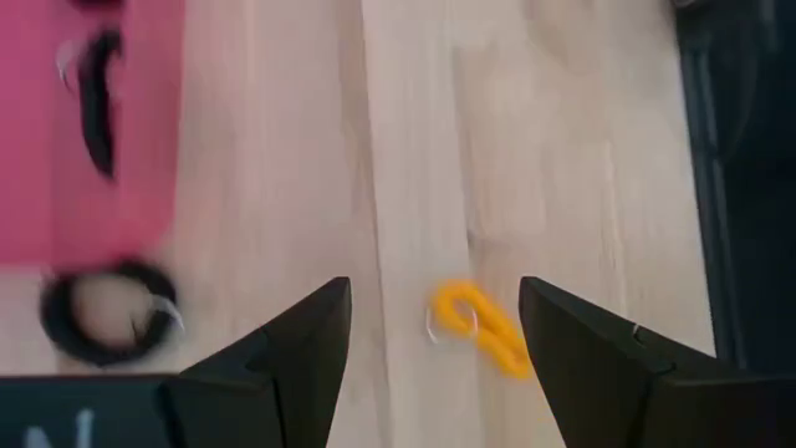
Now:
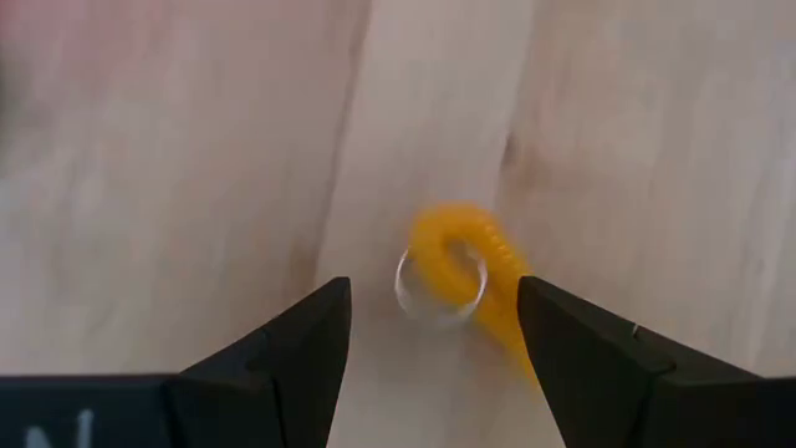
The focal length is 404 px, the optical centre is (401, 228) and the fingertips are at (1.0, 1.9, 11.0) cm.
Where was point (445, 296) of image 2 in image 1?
[456, 330]
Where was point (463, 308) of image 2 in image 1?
[468, 336]
